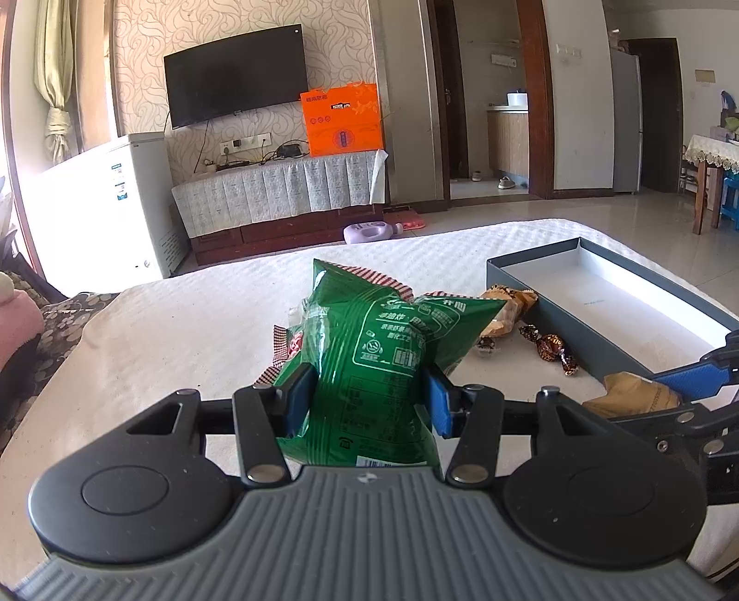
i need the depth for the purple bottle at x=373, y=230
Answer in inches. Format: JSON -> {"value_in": 74.9}
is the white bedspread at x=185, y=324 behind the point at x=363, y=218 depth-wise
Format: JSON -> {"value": false}
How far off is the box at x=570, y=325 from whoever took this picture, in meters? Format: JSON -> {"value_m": 0.268}
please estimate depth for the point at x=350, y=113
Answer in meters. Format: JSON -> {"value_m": 1.690}
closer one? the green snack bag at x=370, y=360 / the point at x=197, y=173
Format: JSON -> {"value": "green snack bag at x=370, y=360"}
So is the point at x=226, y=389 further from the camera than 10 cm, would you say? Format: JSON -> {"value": true}
